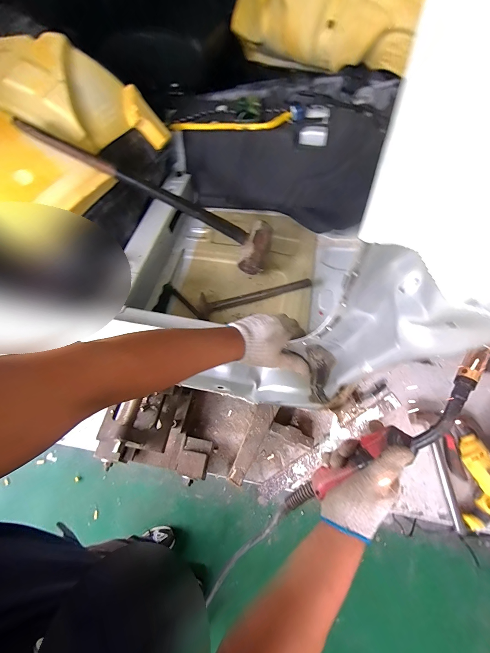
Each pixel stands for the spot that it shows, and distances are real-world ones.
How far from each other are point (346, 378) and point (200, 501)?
117.5cm

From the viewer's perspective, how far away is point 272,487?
83.2 centimetres

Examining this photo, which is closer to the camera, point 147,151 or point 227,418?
point 147,151

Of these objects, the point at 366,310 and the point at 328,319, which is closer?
the point at 366,310

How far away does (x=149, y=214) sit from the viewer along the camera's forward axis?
0.81 metres

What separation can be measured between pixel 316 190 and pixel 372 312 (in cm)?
62.9

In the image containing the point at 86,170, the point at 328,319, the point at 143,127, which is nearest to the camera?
the point at 328,319

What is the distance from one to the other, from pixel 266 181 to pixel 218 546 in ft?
4.74

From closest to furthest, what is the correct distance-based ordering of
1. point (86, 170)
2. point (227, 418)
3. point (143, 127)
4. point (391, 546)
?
point (86, 170)
point (143, 127)
point (227, 418)
point (391, 546)

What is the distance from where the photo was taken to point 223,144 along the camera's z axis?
33.46 inches

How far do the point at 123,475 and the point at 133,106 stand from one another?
1443 mm

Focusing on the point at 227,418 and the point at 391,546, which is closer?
the point at 227,418

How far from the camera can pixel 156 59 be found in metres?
1.00

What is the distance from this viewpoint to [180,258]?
840mm

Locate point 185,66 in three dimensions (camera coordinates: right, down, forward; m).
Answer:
(-0.232, -1.013, 1.089)

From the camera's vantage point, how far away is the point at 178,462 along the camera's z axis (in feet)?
2.72

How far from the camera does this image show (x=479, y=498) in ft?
2.57

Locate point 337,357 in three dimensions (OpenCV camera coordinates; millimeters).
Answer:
(143, 47, 429)

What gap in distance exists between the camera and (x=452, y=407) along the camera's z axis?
0.36 metres

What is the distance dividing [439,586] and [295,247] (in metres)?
1.39

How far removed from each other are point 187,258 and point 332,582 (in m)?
0.77

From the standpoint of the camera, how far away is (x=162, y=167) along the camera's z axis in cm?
87.3

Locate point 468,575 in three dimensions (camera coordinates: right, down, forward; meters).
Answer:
(0.828, 0.926, 1.038)
